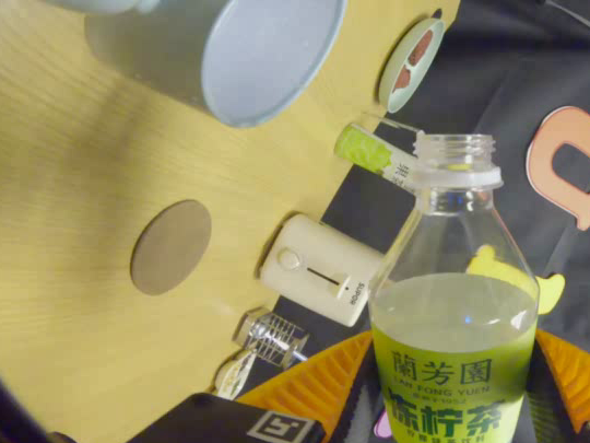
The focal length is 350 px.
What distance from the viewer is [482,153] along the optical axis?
0.325 feet

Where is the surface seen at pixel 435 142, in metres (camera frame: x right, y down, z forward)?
(0.044, -0.029, 0.104)

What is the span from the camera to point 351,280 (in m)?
0.43

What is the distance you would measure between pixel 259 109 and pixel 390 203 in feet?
1.95

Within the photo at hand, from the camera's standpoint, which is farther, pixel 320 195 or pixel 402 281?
pixel 320 195

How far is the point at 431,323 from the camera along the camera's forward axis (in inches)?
3.91

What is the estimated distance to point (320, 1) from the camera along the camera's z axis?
114 millimetres

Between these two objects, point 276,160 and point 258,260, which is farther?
point 258,260

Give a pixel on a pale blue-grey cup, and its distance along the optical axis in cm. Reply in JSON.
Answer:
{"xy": [229, 25], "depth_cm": 9.4}

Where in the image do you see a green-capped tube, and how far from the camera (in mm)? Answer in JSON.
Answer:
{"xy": [374, 151], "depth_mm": 480}

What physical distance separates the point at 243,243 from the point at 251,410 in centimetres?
37.8

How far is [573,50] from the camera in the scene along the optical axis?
1.864ft

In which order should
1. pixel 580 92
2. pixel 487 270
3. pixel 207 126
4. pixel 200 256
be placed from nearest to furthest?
1. pixel 487 270
2. pixel 207 126
3. pixel 200 256
4. pixel 580 92

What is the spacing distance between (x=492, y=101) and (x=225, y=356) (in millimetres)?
806

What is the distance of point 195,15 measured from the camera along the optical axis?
0.09m

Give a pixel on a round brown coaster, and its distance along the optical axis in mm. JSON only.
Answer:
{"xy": [170, 246], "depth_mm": 310}

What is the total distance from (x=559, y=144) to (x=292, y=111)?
641 mm

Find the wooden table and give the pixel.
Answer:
(77,151)

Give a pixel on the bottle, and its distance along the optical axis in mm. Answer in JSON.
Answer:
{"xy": [453, 315], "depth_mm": 96}

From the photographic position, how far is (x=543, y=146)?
0.62 metres

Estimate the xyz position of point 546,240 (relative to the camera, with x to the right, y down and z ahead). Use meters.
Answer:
(0.550, 0.060, 0.637)

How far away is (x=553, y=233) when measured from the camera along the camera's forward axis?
2.073 ft

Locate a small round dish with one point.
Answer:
[411,60]
